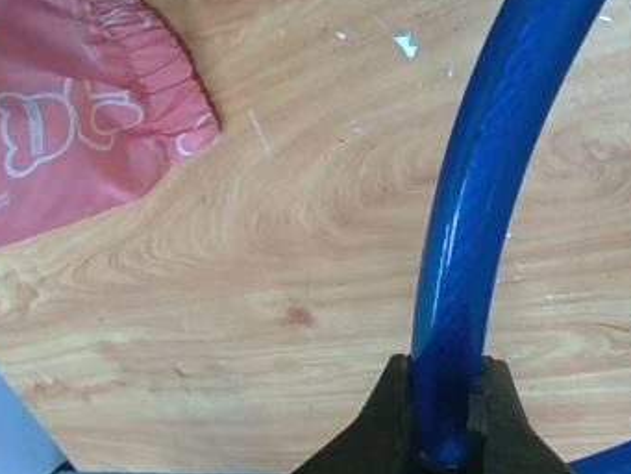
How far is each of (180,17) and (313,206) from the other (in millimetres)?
98

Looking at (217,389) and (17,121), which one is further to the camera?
(217,389)

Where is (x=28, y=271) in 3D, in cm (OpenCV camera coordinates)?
(-17.9, 2.3, 56.1)

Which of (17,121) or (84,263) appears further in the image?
(84,263)

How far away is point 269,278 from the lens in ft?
1.396

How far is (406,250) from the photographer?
359 millimetres

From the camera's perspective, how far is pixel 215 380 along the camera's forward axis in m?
0.507

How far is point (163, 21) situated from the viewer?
0.372 m

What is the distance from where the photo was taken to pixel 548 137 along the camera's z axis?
0.287m

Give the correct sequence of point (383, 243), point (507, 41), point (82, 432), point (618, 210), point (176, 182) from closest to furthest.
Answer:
point (507, 41)
point (618, 210)
point (383, 243)
point (176, 182)
point (82, 432)

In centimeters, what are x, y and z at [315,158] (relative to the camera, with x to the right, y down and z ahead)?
(0.2, -3.4, 36.1)

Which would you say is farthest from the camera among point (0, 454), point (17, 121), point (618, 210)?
point (0, 454)

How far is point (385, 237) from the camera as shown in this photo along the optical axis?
36.2 cm

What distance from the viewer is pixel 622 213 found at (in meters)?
0.285

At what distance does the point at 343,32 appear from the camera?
31.9cm

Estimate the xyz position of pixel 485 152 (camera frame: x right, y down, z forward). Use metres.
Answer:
(0.024, -0.012, 0.112)

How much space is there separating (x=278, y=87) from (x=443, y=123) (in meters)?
0.079

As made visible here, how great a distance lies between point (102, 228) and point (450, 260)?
0.392m

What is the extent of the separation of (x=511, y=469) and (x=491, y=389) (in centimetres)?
3.2

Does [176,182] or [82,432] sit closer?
[176,182]

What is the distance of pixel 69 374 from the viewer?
0.613m

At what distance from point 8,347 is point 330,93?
405mm

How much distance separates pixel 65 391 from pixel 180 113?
335mm
